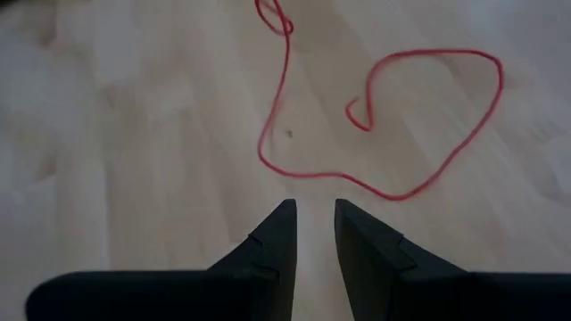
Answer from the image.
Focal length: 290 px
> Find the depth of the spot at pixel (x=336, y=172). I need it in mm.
I'd estimate 181 mm.
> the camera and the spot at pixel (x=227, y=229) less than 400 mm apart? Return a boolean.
True
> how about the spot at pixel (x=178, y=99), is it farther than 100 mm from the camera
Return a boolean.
True
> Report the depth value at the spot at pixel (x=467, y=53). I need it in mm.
The camera is 191 mm from the spot at pixel (x=467, y=53).
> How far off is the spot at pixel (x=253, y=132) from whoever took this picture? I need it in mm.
204 mm.
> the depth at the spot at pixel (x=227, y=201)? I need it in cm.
That's 19.0 cm.
